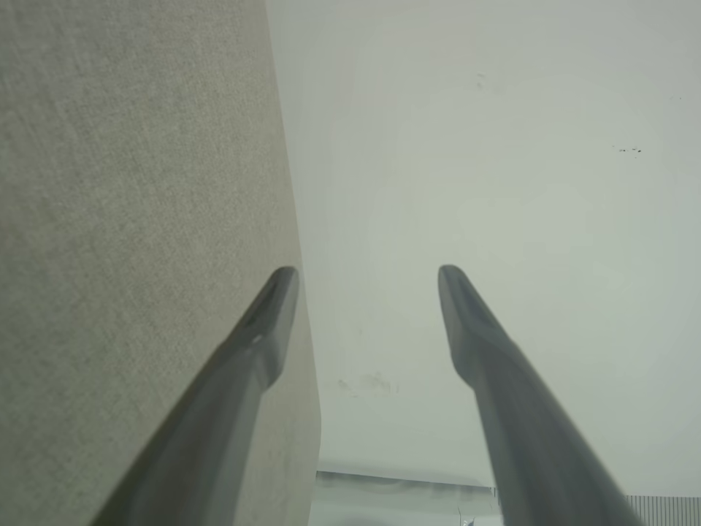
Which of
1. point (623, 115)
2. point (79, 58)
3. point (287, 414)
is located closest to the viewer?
point (79, 58)

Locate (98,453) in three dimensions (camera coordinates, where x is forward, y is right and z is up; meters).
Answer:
(0.163, -0.110, -0.083)

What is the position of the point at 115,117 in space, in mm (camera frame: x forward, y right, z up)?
(152, -97, 60)

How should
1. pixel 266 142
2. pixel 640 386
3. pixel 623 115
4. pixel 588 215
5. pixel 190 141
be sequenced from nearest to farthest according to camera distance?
pixel 190 141 → pixel 266 142 → pixel 623 115 → pixel 588 215 → pixel 640 386

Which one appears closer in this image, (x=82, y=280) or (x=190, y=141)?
(x=82, y=280)

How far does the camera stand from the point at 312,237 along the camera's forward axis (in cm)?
69.7

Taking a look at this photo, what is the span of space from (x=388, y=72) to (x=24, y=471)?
0.544 m

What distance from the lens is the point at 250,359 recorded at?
7.7 centimetres

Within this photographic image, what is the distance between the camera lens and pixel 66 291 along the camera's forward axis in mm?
140

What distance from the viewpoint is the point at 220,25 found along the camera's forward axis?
221 mm

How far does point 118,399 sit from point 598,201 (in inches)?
27.14

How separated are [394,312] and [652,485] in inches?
37.79

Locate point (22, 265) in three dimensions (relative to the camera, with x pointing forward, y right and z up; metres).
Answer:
(0.125, -0.110, -0.001)

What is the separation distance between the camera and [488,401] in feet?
0.230

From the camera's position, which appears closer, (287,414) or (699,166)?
(287,414)

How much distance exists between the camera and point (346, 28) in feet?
1.588

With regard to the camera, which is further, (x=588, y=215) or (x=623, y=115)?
(x=588, y=215)

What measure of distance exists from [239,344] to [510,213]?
0.623 meters

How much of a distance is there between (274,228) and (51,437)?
0.694ft

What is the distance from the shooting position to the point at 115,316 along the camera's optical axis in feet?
0.536

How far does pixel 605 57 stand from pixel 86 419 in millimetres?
657

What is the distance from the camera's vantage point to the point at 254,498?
1.028ft

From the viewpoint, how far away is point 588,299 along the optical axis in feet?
2.278
